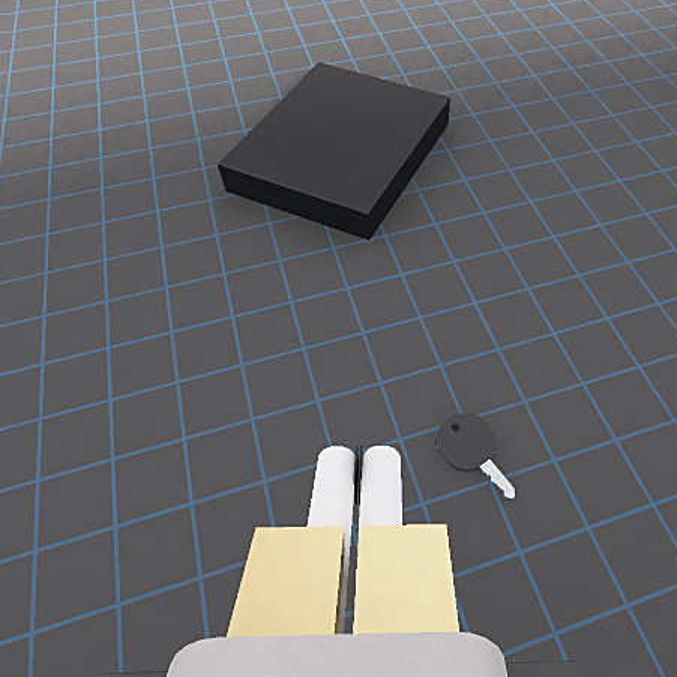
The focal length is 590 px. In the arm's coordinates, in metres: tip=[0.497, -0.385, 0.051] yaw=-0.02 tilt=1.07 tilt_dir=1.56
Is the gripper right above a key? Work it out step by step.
Key: pixel (472, 449)
Where the gripper would land if lowered vertically: (369, 525)
Error right in the image ≈ 0.046 m
Error up in the image ≈ 0.032 m
Image right, in the arm's axes = (cos(yaw), sin(yaw)) = (cos(-0.02), sin(-0.02)) = (1.000, -0.020)
Image up, in the arm's axes = (-sin(yaw), cos(yaw)) = (0.020, 1.000)
Move = error right · image right + error up · image up = 0.046 · (1.000, -0.020) + 0.032 · (0.020, 1.000) = (0.047, 0.031) m
New position = tip + move = (0.497, -0.385) + (0.047, 0.031) = (0.544, -0.354) m
Distance to move = √(0.047² + 0.031²) = 0.056 m
Lined up (within 0.02 m)? 0.056 ≥ 0.02, so no
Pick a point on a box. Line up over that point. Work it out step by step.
Box: pixel (338, 149)
Where the gripper would land if lowered vertically: (369, 525)
Error right in the image ≈ -0.021 m
Error up in the image ≈ 0.224 m
Image right, in the arm's axes = (cos(yaw), sin(yaw)) = (cos(-0.02), sin(-0.02)) = (1.000, -0.020)
Image up, in the arm's axes = (-sin(yaw), cos(yaw)) = (0.020, 1.000)
Move = error right · image right + error up · image up = -0.021 · (1.000, -0.020) + 0.224 · (0.020, 1.000) = (-0.017, 0.224) m
New position = tip + move = (0.497, -0.385) + (-0.017, 0.224) = (0.480, -0.161) m
Distance to move = √((-0.017)² + 0.224²) = 0.225 m
Lined up before the move (within 0.02 m)? 0.225 ≥ 0.02, so no
